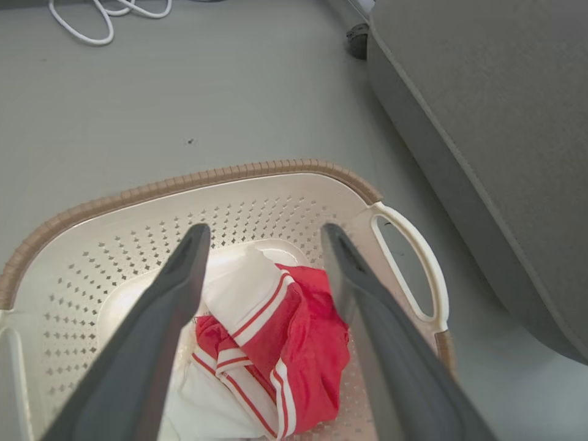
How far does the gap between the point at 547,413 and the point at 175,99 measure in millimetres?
693

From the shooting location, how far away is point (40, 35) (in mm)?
402

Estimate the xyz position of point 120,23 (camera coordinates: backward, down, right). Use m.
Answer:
(-0.451, -0.322, -0.282)

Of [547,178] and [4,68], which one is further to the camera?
[4,68]

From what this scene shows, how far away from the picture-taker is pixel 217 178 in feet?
0.795

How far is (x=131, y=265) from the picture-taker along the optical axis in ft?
0.960

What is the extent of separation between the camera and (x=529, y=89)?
289mm

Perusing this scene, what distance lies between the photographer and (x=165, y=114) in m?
0.415

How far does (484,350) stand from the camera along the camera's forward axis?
426 mm

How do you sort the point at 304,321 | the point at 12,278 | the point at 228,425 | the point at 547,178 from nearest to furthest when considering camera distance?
the point at 12,278
the point at 304,321
the point at 228,425
the point at 547,178

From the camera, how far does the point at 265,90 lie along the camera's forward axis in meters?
0.486

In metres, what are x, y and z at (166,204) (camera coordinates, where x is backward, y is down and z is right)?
(-0.243, -0.013, -0.106)

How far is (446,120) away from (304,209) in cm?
21.7

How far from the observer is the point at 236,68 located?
1.594 feet

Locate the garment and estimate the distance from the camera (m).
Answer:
(283, 343), 0.243 m

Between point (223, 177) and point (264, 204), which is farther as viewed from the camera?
point (264, 204)

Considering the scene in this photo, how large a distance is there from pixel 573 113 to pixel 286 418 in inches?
13.85

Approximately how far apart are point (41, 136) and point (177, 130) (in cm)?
17.0
